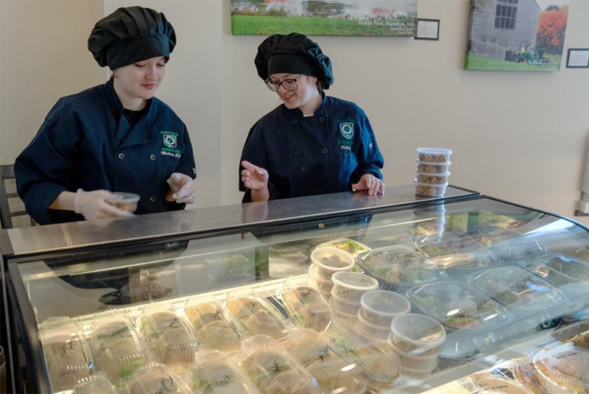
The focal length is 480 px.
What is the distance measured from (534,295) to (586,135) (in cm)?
353

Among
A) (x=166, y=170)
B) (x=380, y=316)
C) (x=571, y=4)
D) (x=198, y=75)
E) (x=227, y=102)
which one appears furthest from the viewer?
(x=571, y=4)

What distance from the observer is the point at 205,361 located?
3.20 feet

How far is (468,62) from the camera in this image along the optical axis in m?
3.45

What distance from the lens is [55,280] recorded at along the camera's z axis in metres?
1.03

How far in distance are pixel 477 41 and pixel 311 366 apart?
123 inches

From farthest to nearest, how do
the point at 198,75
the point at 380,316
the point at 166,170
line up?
the point at 198,75
the point at 166,170
the point at 380,316

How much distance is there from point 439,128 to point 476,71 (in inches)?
19.9

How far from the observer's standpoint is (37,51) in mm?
2387

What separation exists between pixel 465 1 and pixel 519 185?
1.57m

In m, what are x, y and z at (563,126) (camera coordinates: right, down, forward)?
(2.24, -0.59, 4.01)

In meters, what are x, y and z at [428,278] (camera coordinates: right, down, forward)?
(0.35, 0.21, 1.27)

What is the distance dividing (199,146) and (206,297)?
1481mm

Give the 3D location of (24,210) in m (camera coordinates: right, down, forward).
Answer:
(-1.35, 0.07, 2.41)

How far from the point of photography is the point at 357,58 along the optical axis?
3.15 meters

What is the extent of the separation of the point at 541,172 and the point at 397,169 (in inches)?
55.8

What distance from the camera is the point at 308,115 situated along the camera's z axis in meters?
2.06

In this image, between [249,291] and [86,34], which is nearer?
[249,291]

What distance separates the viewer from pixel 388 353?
101 centimetres

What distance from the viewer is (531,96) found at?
382 cm

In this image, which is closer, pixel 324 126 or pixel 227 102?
pixel 324 126

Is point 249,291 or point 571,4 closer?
point 249,291

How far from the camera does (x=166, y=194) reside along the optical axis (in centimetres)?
190
